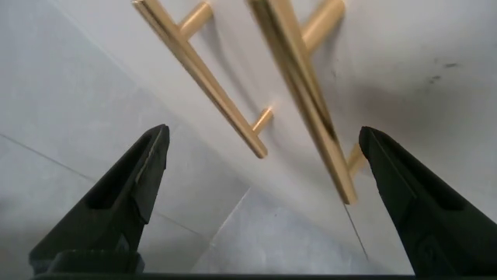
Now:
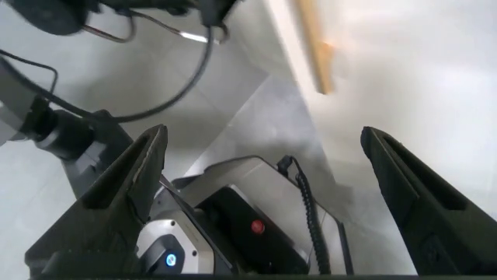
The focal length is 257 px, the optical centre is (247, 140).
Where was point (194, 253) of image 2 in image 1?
out of view
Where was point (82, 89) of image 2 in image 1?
out of view
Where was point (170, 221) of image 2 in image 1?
out of view
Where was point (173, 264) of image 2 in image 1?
out of view
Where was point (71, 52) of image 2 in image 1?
out of view
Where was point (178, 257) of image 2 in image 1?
out of view
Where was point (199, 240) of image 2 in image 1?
out of view
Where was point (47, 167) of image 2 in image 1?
out of view
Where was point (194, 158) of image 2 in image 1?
out of view
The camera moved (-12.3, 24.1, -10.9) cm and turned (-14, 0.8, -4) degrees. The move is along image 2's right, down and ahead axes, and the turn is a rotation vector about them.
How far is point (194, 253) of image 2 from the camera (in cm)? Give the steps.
Same point in image 1: out of view, so can't triangulate
Estimated depth ≈ 39.8 cm
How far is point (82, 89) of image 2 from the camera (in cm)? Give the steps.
Same point in image 1: out of view, so can't triangulate
Estimated depth ≈ 62.5 cm
